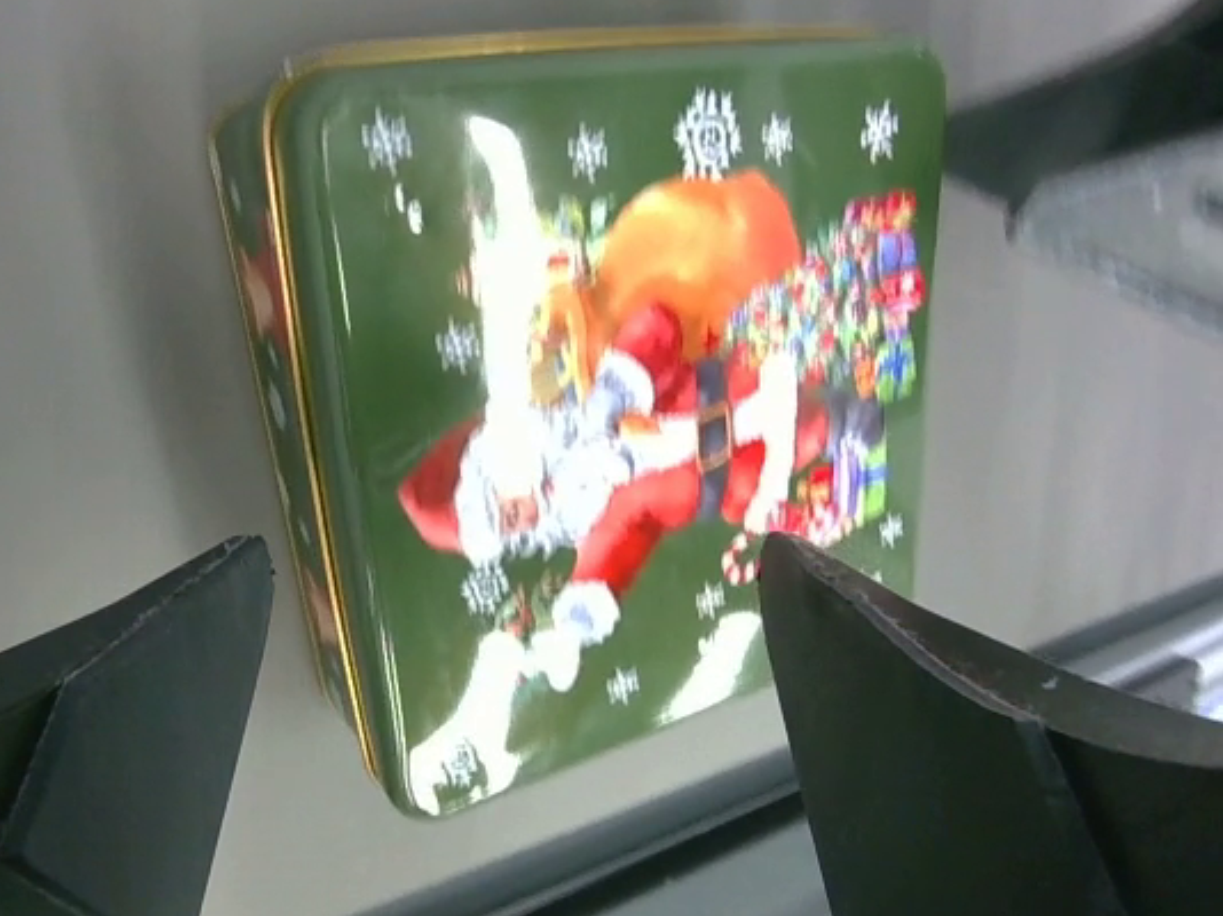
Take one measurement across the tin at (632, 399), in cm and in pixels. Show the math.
True size ~ 16.9 cm
Edge pixels: (559, 32), (695, 710)
Apparent size = sqrt((695 - 559)**2 + (710 - 32)**2) = 692 px
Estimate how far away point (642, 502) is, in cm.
21.2
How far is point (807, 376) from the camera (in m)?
0.227
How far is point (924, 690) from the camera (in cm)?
8.9
